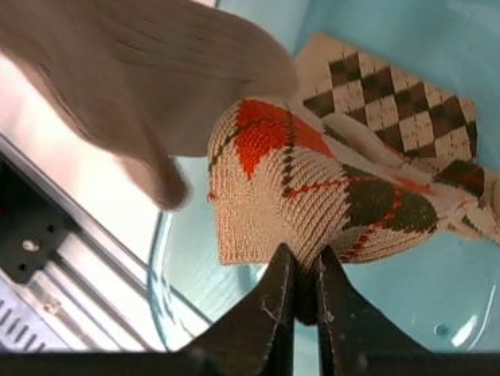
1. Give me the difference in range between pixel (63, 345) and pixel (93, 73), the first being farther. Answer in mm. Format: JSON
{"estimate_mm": 297}
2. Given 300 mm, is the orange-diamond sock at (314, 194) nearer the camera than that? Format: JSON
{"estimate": true}
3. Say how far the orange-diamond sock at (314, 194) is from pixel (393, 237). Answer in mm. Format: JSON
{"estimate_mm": 27}
